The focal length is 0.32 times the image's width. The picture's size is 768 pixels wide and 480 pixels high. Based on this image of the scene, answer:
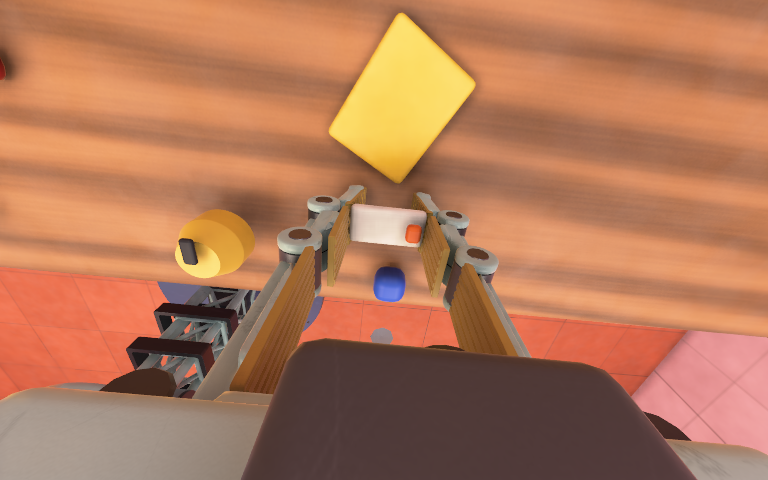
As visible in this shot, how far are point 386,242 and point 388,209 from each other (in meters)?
0.023

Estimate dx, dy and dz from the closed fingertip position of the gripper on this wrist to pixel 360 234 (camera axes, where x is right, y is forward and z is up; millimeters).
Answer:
(-18, -22, -12)

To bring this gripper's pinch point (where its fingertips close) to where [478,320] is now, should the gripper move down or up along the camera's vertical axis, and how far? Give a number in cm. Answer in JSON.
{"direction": "down", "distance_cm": 4.7}

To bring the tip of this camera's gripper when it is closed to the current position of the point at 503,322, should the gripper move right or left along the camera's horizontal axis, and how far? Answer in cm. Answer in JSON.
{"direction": "right", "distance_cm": 4.0}

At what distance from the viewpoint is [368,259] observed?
24.8cm

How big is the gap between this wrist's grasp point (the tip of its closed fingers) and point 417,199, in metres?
0.027

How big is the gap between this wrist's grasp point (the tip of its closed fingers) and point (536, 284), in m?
0.164

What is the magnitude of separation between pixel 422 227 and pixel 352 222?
46 mm

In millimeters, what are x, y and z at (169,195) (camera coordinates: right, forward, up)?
(-174, 221, 36)

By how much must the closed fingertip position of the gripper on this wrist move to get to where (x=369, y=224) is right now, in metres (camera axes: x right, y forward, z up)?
(-0.012, -0.026, -0.006)

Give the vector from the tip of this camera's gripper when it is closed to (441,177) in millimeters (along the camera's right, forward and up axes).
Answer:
(43, 8, 33)

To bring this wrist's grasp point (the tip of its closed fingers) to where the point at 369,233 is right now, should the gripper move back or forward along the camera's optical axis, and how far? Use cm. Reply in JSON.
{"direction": "back", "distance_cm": 2.3}

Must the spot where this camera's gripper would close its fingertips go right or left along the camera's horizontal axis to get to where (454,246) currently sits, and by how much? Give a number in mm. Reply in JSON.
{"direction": "right", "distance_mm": 36}

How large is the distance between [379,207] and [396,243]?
2.8 cm

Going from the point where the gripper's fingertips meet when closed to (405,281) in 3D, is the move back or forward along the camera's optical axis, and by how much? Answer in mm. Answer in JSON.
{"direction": "forward", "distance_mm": 32}

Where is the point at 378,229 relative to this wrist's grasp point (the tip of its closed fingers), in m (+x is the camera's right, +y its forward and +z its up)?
(-0.006, -0.024, -0.009)

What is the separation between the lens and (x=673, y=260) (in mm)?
246

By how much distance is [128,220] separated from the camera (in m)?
0.232

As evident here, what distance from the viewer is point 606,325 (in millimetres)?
1221

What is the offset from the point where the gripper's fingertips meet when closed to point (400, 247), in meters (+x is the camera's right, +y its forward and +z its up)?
(0.012, 0.037, -0.023)
